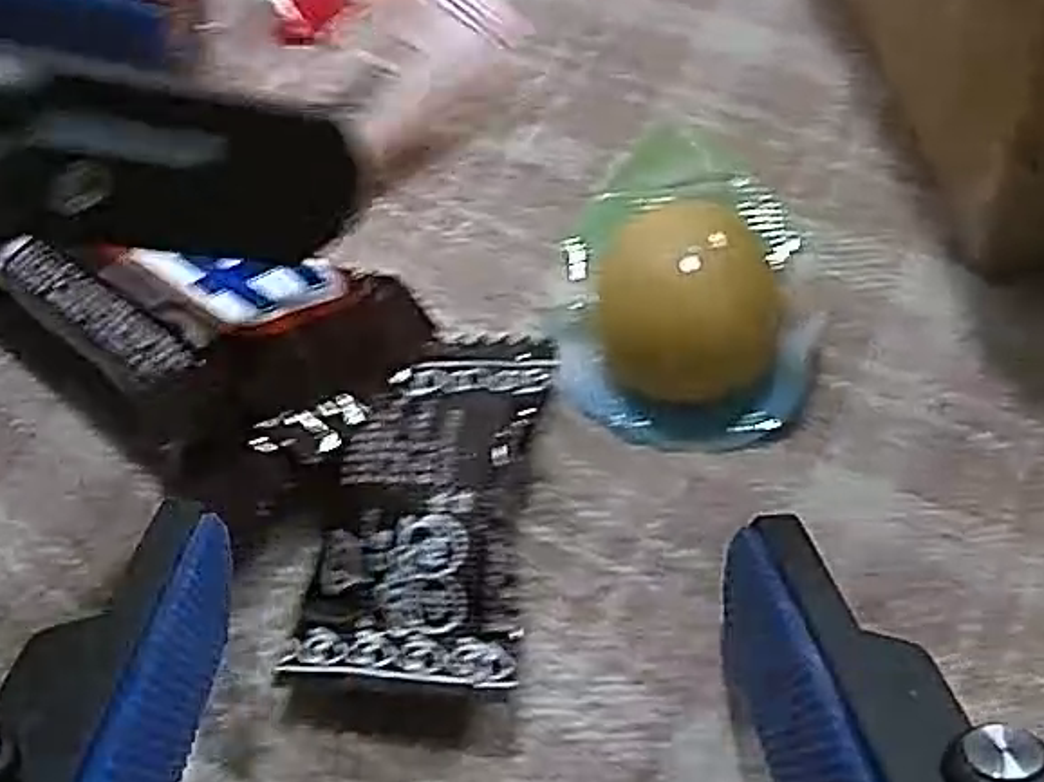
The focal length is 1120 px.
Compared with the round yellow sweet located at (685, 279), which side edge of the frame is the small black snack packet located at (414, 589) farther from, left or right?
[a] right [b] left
a
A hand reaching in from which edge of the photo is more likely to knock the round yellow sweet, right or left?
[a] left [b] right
b
